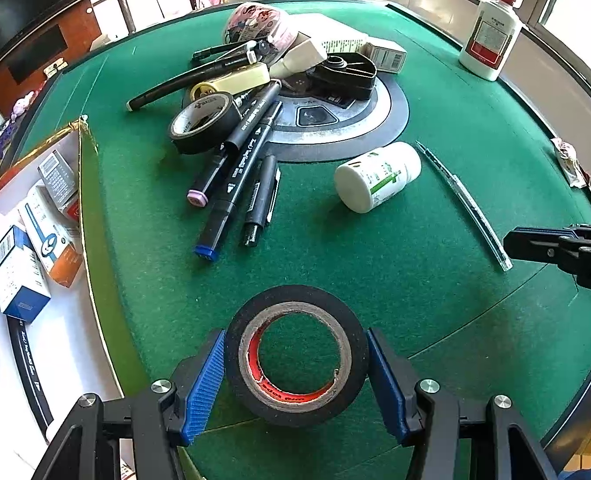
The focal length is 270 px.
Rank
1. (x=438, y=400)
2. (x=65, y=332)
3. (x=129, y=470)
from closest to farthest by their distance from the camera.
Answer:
(x=438, y=400) → (x=129, y=470) → (x=65, y=332)

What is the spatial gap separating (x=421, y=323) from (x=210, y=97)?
0.229 m

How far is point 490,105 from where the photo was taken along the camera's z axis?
0.270 m

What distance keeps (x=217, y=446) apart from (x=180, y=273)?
0.107 meters

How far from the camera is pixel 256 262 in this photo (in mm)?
161

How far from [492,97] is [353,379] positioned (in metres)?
0.433

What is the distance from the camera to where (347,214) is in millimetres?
178

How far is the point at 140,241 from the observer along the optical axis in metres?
0.165

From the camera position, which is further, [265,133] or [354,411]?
[265,133]

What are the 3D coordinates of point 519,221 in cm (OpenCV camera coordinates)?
(20.7, -2.4, 18.6)

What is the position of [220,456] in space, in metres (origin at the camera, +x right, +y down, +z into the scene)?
(-0.042, 0.119, 0.109)

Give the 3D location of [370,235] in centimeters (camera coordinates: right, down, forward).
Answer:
(4.9, -0.4, 17.2)

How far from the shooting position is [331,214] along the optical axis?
177 mm

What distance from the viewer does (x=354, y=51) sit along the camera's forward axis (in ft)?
0.805

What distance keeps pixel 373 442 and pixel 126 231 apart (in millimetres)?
214

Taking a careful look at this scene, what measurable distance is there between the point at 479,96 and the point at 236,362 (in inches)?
16.71

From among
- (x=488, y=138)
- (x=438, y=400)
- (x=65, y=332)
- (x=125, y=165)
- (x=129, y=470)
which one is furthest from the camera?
(x=488, y=138)

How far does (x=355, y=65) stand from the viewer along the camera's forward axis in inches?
9.02

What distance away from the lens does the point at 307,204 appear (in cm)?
18.0

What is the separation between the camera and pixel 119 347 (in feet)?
0.357

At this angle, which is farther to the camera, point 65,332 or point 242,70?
point 242,70

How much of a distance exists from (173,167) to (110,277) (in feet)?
0.323
